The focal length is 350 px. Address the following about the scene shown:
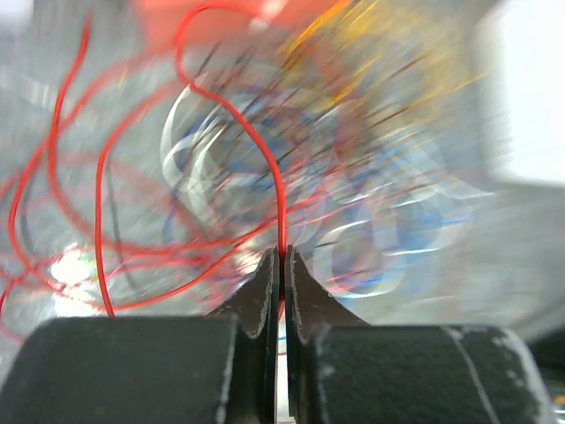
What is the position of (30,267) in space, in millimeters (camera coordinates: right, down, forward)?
(-175, 37, 233)

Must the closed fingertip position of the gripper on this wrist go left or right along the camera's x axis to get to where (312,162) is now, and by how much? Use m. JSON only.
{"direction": "right", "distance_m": 0.025}

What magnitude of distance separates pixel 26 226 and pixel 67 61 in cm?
12.3

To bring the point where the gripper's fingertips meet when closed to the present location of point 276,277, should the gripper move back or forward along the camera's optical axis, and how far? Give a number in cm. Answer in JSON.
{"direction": "back", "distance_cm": 4.2}

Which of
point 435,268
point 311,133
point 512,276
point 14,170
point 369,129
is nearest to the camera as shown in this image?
point 14,170

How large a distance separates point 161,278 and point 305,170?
151 millimetres

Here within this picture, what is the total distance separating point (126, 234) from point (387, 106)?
274mm

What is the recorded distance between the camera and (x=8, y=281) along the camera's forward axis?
8.98 inches

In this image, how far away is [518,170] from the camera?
0.366m

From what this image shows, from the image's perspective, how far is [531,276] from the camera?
1.393ft

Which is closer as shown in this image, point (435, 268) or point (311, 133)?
point (311, 133)

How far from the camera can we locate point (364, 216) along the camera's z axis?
0.334 m

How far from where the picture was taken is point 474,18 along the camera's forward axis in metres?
0.417

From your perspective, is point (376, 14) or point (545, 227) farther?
point (545, 227)

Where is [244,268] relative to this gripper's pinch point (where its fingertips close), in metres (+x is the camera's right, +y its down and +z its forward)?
(-0.034, 0.027, 0.137)

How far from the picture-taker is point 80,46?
25.3cm

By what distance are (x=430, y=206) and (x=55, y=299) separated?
347 millimetres

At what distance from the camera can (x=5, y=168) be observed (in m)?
0.232

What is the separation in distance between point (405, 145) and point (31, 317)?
35.4cm

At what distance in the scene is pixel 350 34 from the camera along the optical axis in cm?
34.2

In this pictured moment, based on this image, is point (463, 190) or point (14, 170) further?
point (463, 190)

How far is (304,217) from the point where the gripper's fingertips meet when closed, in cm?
15.9

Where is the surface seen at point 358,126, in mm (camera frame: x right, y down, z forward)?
(70, -85, 337)

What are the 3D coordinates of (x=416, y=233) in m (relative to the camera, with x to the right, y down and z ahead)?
(0.134, 0.021, 0.359)

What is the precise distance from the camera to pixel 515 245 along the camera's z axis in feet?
1.367

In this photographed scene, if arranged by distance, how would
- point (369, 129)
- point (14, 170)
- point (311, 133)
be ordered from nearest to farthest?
1. point (14, 170)
2. point (311, 133)
3. point (369, 129)

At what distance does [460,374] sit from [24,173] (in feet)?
0.942
